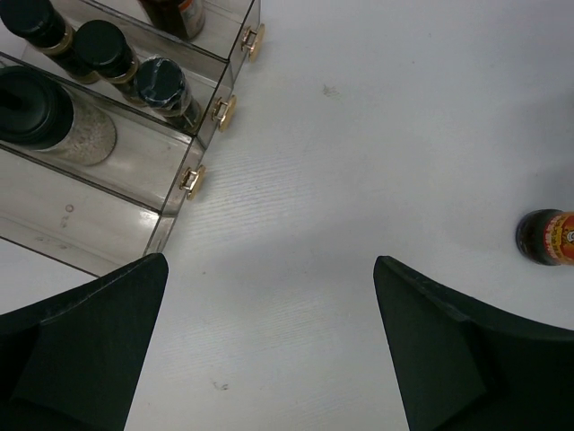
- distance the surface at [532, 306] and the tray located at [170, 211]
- approx 433 millimetres
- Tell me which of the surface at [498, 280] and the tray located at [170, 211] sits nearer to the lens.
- Going with the tray located at [170, 211].
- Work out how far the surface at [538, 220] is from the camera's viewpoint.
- 388 millimetres or so.
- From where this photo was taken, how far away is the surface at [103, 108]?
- Roughly 383 millimetres from the viewpoint.
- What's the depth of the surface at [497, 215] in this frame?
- Maybe 415 millimetres.
